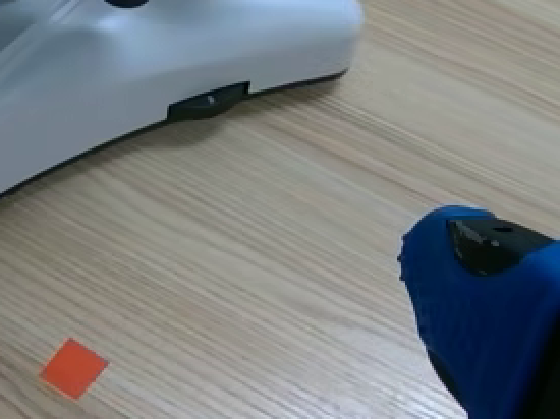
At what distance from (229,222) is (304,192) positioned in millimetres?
40

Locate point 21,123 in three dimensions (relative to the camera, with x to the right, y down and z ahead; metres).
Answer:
(-0.099, -0.033, 0.298)

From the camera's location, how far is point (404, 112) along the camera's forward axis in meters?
0.409

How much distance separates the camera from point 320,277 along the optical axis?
0.344 metres

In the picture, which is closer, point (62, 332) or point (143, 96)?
point (62, 332)

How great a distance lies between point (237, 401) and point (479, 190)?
16.1 centimetres

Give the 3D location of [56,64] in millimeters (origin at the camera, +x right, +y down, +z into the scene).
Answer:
(-88, -57, 304)

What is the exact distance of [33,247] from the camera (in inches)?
12.80

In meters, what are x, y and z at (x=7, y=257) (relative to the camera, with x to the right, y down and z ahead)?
(-0.113, 0.020, 0.320)

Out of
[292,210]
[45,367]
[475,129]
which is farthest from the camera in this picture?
[475,129]

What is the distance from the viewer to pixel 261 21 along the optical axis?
36.0cm

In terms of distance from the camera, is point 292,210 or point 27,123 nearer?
point 27,123

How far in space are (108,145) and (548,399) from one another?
0.291 m

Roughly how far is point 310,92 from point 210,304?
5.25 inches

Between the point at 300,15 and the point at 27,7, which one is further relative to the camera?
the point at 300,15

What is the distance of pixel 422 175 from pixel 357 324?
0.090 m

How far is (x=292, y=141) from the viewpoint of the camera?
0.385 m

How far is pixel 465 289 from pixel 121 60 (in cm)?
24.3

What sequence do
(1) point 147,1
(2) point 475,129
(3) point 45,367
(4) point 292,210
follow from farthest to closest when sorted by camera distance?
(2) point 475,129 > (4) point 292,210 > (1) point 147,1 > (3) point 45,367

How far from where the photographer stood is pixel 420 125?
1.333 ft

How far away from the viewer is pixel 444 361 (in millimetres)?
115

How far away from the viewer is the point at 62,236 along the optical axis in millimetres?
331

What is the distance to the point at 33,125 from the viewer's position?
304mm
